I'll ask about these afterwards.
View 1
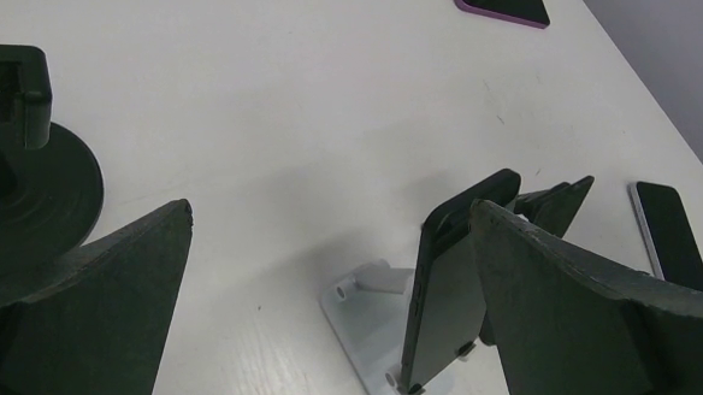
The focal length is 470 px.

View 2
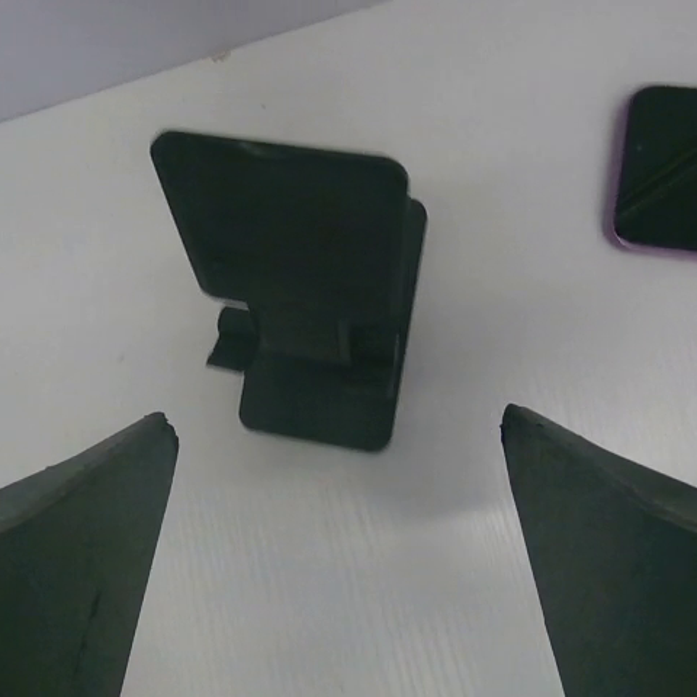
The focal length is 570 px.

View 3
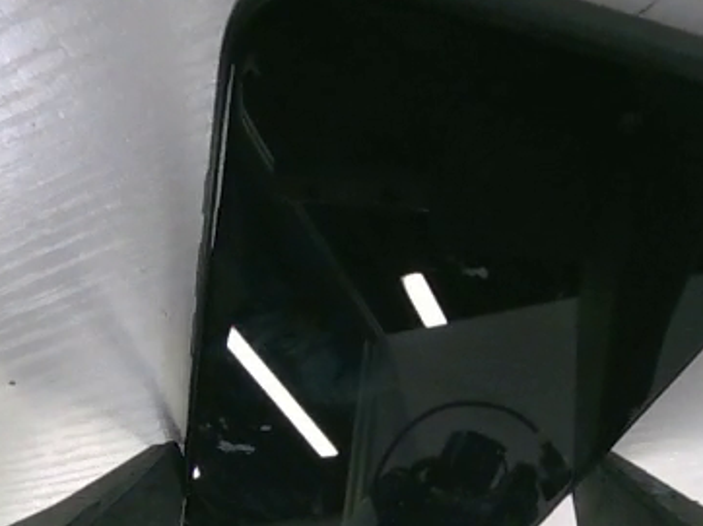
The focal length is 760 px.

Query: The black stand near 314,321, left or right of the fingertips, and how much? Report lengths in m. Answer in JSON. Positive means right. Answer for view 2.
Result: {"right_m": -0.008}
